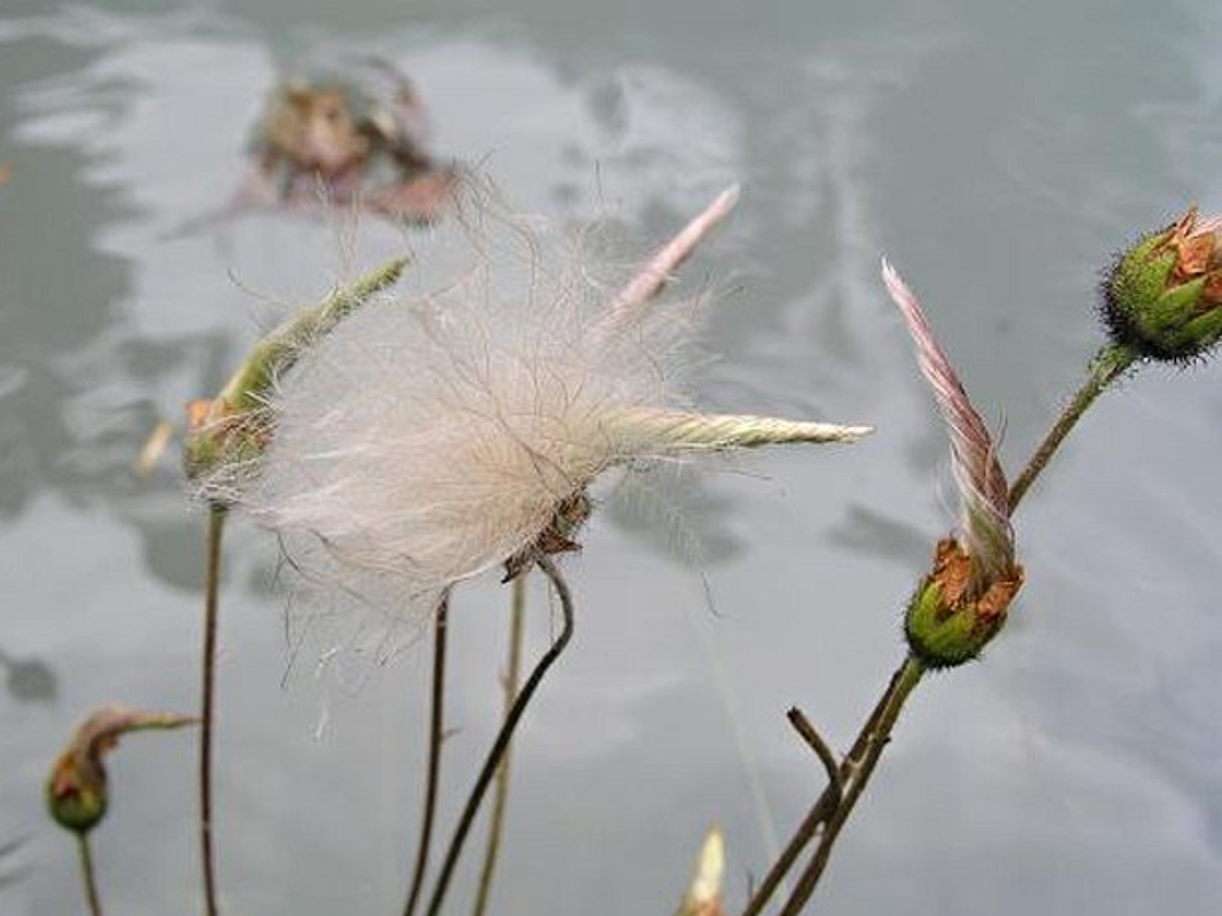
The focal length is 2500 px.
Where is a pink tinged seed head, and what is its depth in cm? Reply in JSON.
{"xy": [962, 444], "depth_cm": 18.0}
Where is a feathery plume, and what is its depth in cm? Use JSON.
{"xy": [481, 418], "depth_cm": 20.1}
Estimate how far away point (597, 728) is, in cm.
32.9
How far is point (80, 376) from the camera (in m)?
0.37
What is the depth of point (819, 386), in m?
0.36
